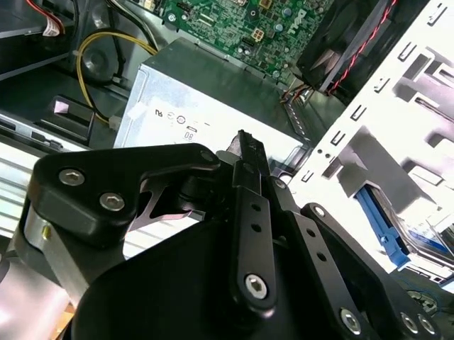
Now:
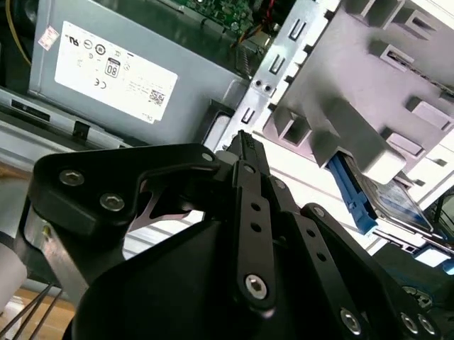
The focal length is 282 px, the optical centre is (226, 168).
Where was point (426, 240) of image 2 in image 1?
[452, 272]
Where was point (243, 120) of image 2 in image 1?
[303, 179]
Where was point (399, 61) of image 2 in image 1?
[424, 105]
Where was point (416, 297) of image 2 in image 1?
[421, 301]
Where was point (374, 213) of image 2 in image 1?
[406, 249]
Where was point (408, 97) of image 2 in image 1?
[431, 134]
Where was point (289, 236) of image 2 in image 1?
on the gripper
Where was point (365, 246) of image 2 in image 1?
[384, 264]
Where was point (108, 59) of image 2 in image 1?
[187, 127]
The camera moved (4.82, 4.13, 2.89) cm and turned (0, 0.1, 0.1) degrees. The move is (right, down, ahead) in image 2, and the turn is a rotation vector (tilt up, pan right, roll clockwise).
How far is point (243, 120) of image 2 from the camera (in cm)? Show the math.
Same point in image 1: (303, 179)
Lens distortion: small
With the camera's turn undone = (303, 179) rotated by (0, -0.1, -0.1) degrees = (302, 179)
Parallax in x = 302 - 243 = 59 px
Pixels from centre = 302 - 226 = 76 px
Depth = (focal length · move right - pixels from centre · move ahead) / parallax = (282 · 4.82 - 76 · 2.89) / 59 = (1359.24 - 219.64) / 59 = 1139.6 / 59 = 19.3 cm
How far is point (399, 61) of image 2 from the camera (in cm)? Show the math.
Same point in image 1: (424, 105)
Lens distortion: small
With the camera's turn undone = (424, 105) rotated by (0, -0.1, -0.1) degrees = (423, 105)
Parallax in y = 105 - 61 = 44 px
Pixels from centre = 105 - 168 = -63 px
Depth = (focal length · move down - pixels from centre · move ahead) / parallax = (282 · 4.13 - (-63) · 2.89) / 44 = (1164.66 - (-182.07)) / 44 = 1346.73 / 44 = 30.6 cm
